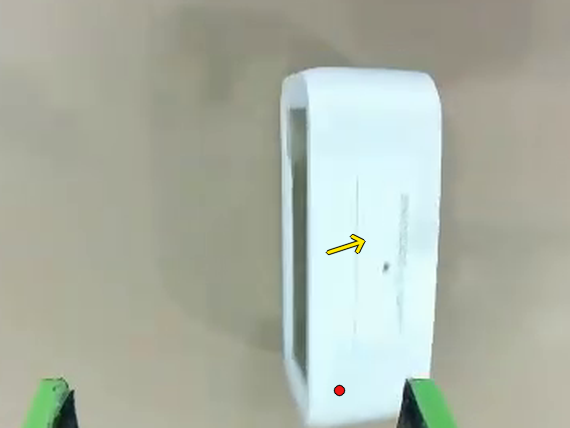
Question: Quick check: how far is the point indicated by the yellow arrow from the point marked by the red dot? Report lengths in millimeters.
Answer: 54

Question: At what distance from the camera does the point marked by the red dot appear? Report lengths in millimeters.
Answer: 195

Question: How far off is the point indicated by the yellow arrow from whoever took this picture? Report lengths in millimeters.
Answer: 184

